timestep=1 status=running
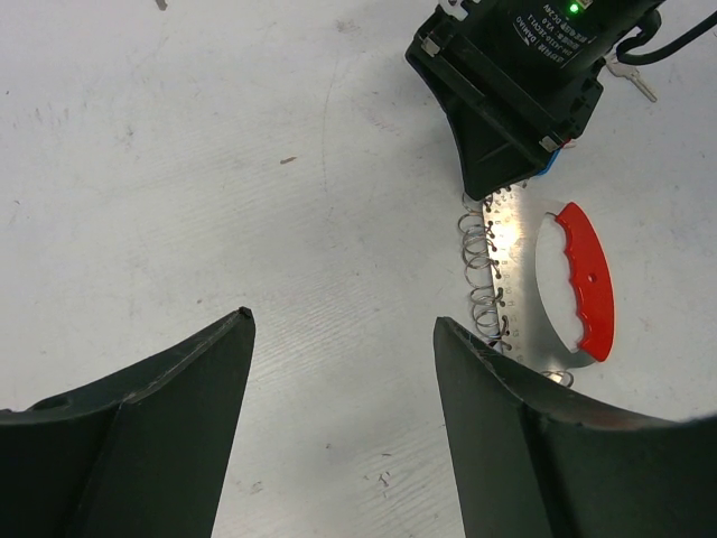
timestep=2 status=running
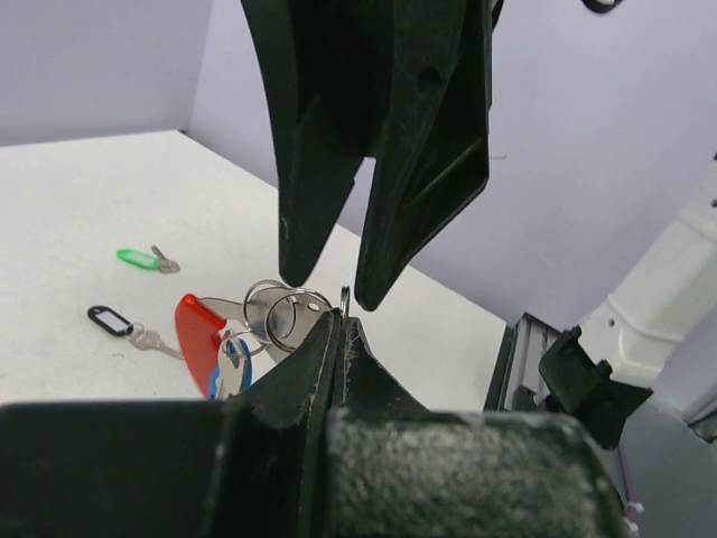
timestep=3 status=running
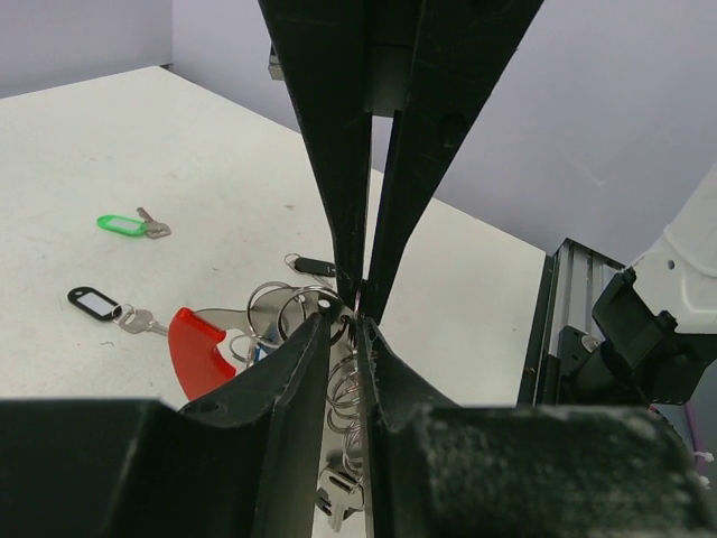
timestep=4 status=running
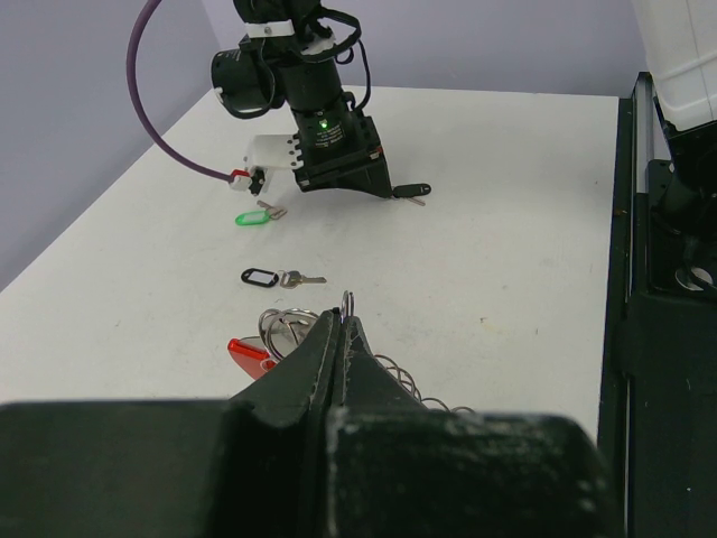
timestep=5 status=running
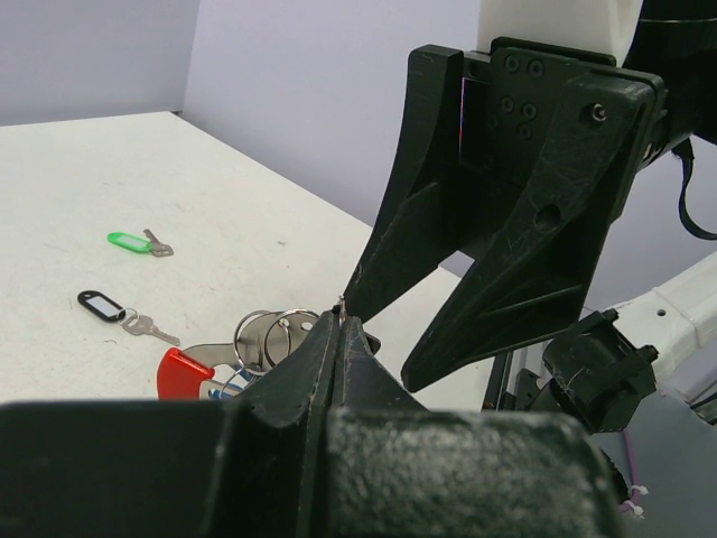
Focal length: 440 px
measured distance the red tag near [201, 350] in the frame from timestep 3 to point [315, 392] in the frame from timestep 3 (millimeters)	81
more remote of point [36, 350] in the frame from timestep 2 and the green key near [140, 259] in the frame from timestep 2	green key near [140, 259] in the frame from timestep 2
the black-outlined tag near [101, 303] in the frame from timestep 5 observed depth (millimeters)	399
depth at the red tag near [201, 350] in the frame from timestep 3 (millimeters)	174
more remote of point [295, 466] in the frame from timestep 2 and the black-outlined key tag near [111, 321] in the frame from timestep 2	black-outlined key tag near [111, 321] in the frame from timestep 2
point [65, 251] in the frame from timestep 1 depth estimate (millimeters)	316
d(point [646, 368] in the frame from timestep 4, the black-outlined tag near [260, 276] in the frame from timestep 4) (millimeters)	392
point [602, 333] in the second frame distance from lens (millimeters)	392
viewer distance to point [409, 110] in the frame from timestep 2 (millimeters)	140
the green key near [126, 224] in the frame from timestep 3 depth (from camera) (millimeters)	439
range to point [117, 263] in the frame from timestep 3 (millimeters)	404
